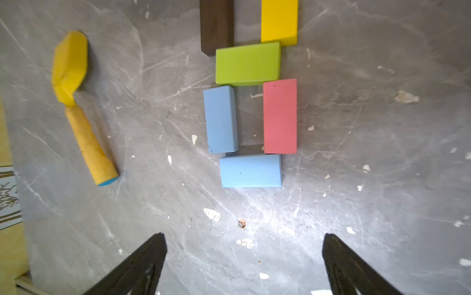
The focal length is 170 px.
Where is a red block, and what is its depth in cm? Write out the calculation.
Pixel: (280, 93)
Edges: (263, 116), (296, 116)
Size in pixels = 296 - 263 = 33 px
Actual size ≈ 2.8 cm
Depth = focal length * actual size / size in pixels = 170 * 2.8 / 33 = 14.4 cm
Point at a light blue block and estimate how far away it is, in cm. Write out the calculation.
Pixel: (249, 170)
Edges: (220, 170), (281, 170)
Size in pixels = 281 - 220 = 61 px
Actual size ≈ 5.8 cm
Depth = focal length * actual size / size in pixels = 170 * 5.8 / 61 = 16.2 cm
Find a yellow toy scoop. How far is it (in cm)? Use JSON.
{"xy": [69, 66], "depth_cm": 20.0}
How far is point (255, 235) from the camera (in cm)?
17.8
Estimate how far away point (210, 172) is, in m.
0.19
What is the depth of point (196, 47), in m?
0.18
